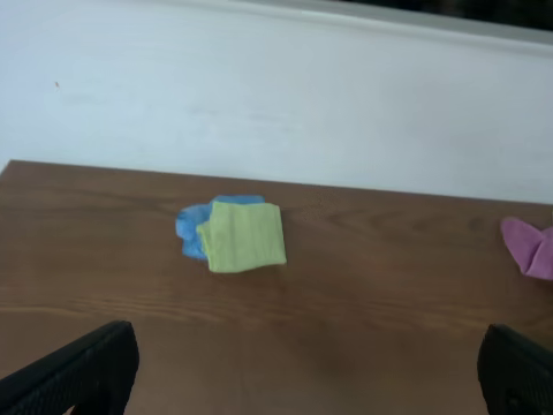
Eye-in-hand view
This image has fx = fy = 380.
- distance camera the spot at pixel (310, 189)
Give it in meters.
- ~0.888 m
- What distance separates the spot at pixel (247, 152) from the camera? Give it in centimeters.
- ~88.0 cm
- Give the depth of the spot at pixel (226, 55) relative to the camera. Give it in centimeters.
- ~71.7 cm
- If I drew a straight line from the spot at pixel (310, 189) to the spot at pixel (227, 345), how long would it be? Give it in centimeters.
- ~40.8 cm
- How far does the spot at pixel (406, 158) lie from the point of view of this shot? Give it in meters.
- ~0.862 m
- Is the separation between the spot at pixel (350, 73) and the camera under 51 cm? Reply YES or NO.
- NO
